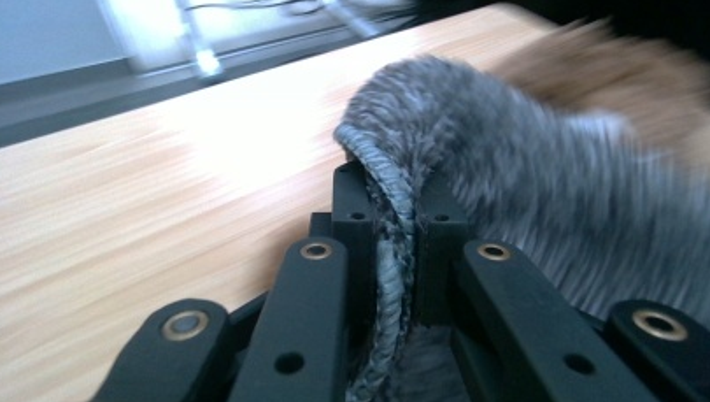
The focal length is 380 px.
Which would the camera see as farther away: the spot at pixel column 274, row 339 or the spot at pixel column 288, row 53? The spot at pixel column 288, row 53 is more distant.
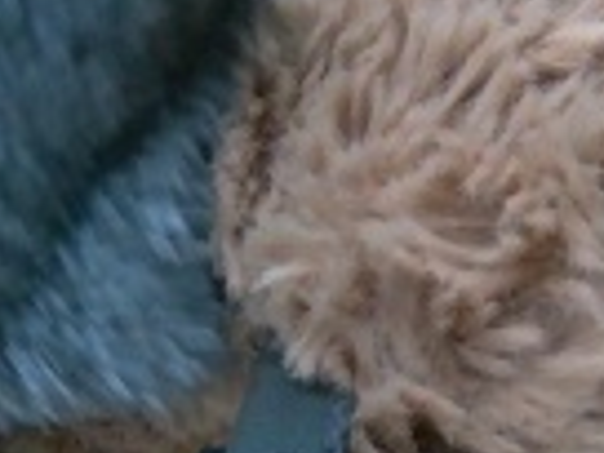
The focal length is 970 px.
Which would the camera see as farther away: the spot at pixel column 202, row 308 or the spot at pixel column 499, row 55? The spot at pixel column 202, row 308 is more distant.
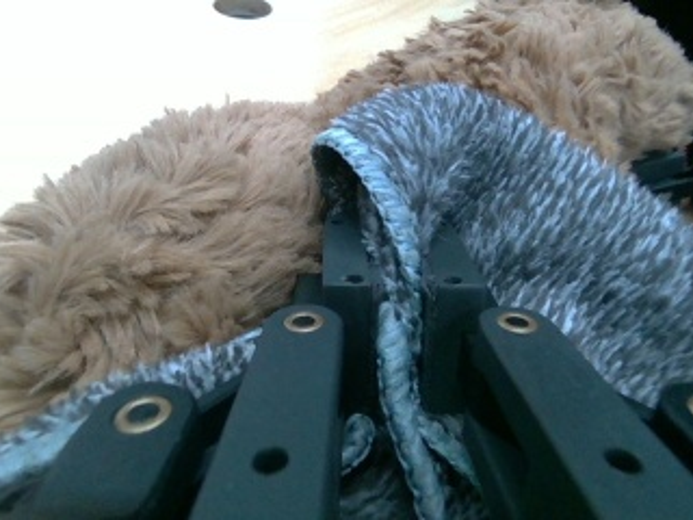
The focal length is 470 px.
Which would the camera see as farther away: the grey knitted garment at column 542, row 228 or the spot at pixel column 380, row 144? The grey knitted garment at column 542, row 228 is more distant.
